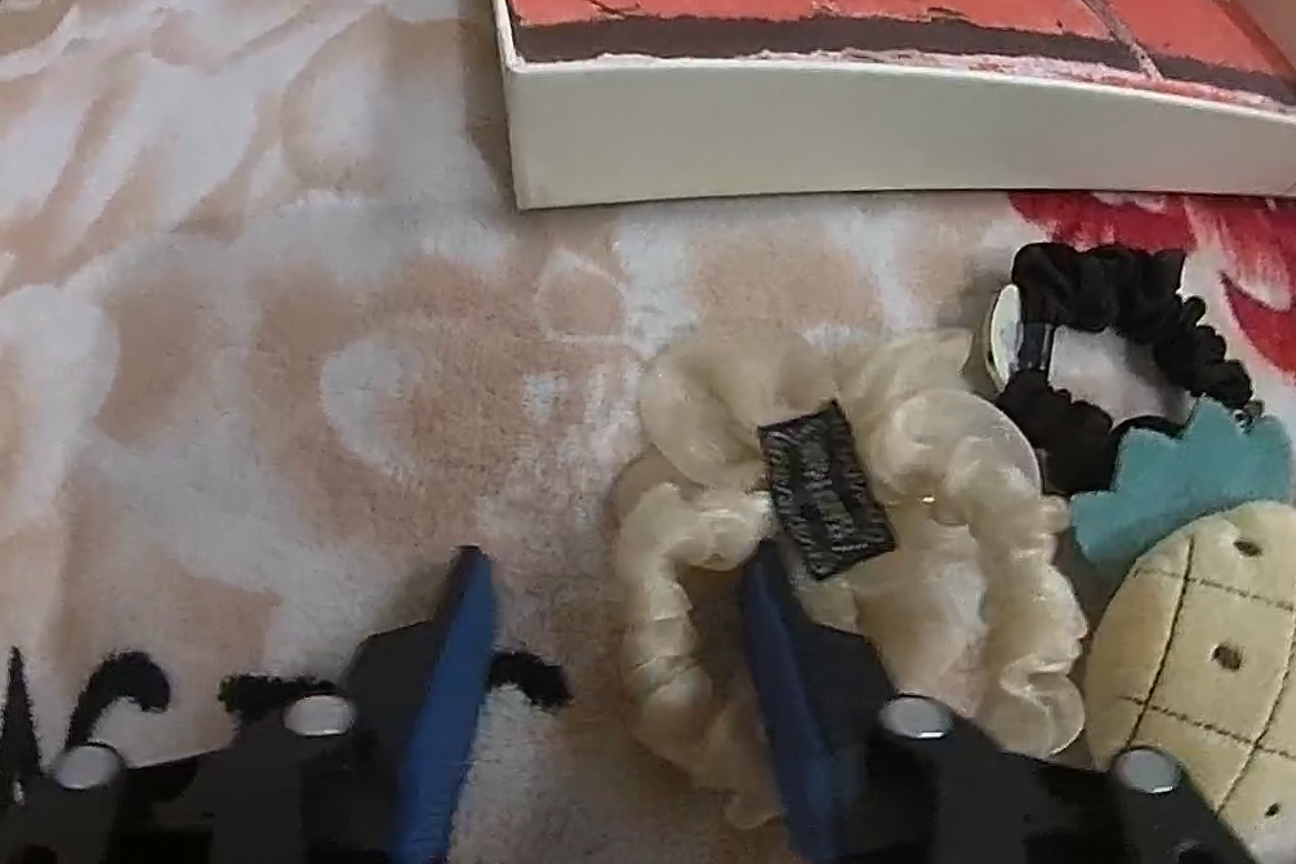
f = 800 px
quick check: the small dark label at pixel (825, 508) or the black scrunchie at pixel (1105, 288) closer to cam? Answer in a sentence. Of the small dark label at pixel (825, 508) and the black scrunchie at pixel (1105, 288), the camera is closer to the small dark label.
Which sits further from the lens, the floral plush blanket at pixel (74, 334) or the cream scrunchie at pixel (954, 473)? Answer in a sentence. Ranking the cream scrunchie at pixel (954, 473) and the floral plush blanket at pixel (74, 334) by depth, the farther comes out as the floral plush blanket.
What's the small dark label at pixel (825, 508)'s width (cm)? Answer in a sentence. The estimated width of the small dark label at pixel (825, 508) is 1.5cm.
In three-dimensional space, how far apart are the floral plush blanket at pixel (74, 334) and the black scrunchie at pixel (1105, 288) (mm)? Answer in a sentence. Going straight from the floral plush blanket at pixel (74, 334) to the black scrunchie at pixel (1105, 288) covers 215mm.
